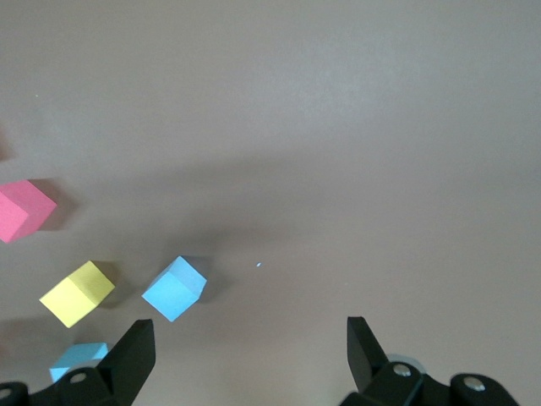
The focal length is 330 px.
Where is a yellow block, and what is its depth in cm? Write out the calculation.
Position in the image: (79, 292)
Edges: (64, 278), (91, 310)
Apparent size = sqrt((91 - 64)^2 + (310 - 278)^2) = 42 px
Actual size: about 6.1 cm
Distance from the camera = focal length * actual size / apparent size = 330 * 6.1 / 42 = 47.9 cm
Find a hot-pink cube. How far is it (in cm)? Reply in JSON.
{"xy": [25, 207], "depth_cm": 45.8}
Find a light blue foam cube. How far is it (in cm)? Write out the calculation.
Position in the image: (177, 288)
Edges: (160, 274), (190, 304)
Apparent size = sqrt((190 - 160)^2 + (304 - 274)^2) = 42 px
Actual size: about 6.3 cm
Distance from the camera = focal length * actual size / apparent size = 330 * 6.3 / 42 = 49.5 cm
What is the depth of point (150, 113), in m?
0.474
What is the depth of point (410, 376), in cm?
10.0
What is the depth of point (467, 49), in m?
0.446
